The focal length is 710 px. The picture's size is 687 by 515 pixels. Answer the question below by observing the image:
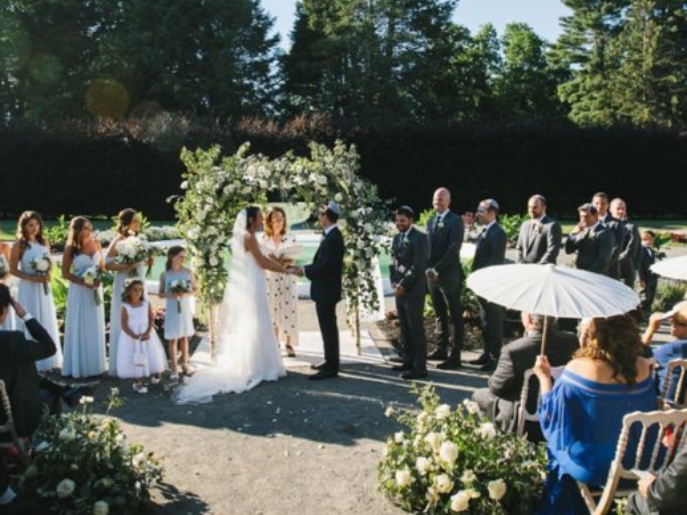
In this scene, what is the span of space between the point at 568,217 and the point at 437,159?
618 centimetres

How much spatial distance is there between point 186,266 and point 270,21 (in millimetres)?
41034

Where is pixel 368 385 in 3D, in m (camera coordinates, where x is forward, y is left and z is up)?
(8.92, -0.29, -1.55)

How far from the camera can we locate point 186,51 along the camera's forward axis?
4430 cm

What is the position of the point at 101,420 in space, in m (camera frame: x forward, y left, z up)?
(6.35, 2.17, -1.44)

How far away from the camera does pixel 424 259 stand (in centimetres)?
902

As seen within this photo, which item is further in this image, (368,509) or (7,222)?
(7,222)

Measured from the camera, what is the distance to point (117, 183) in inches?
1201

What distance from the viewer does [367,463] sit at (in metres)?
6.78

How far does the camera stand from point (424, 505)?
5891 mm

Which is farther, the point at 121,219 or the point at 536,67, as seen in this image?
the point at 536,67

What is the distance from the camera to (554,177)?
104 feet

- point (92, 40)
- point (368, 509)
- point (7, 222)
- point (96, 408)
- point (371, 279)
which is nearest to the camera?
point (368, 509)

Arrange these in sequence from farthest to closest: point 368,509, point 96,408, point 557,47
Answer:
point 557,47, point 96,408, point 368,509

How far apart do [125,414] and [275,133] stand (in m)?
24.1

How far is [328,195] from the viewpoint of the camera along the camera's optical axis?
10152mm

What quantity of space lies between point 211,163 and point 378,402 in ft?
13.2

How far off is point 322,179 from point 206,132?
70.7 feet

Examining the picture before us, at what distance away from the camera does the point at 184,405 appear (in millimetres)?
8215

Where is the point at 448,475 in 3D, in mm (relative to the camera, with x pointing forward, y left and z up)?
(5541, -772, -1619)

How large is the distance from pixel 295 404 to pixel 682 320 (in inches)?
162

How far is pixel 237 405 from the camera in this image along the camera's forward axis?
822 cm

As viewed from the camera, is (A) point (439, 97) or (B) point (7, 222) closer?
(B) point (7, 222)
